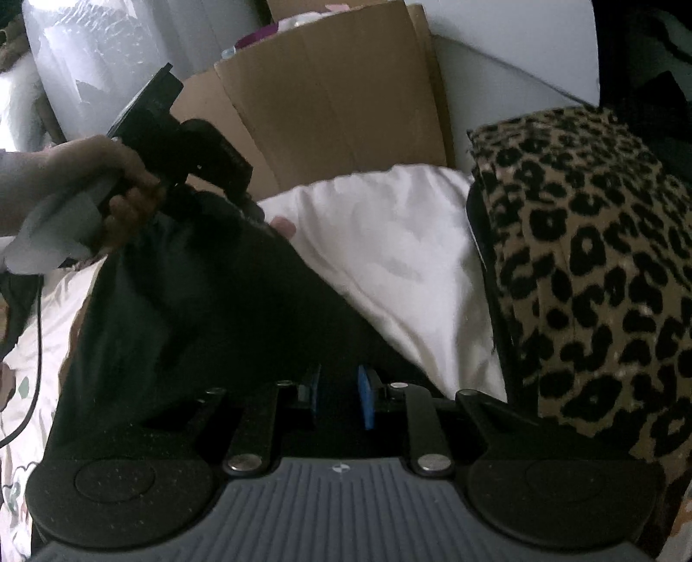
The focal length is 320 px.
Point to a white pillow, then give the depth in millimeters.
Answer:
(389,241), 268 millimeters

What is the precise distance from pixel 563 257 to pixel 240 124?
15.25 inches

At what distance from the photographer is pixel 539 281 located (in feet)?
0.431

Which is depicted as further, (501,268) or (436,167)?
(436,167)

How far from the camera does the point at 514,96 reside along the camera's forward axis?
0.258m

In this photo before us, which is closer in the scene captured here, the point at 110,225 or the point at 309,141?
the point at 110,225

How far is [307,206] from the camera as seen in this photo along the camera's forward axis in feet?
1.129

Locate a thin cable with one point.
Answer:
(40, 346)

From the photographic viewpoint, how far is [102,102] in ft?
1.339

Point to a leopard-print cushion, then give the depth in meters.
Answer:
(583,268), 0.123 meters

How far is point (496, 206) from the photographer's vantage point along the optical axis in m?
0.168

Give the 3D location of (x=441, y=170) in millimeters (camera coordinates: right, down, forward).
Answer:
(108, -132, 317)

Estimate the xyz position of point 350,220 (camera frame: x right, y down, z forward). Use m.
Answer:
(0.008, -0.069, 0.303)

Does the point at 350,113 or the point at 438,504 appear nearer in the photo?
the point at 438,504

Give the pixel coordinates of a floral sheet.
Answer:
(26, 368)

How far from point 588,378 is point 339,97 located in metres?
0.334

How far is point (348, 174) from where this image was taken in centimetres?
37.8

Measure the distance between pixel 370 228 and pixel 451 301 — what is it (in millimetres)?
117

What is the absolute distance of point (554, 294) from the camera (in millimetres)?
127

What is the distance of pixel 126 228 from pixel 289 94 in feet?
0.759

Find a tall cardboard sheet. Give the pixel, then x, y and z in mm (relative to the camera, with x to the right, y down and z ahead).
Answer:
(328, 108), at (-15, -203, 313)

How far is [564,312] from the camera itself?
0.124 metres
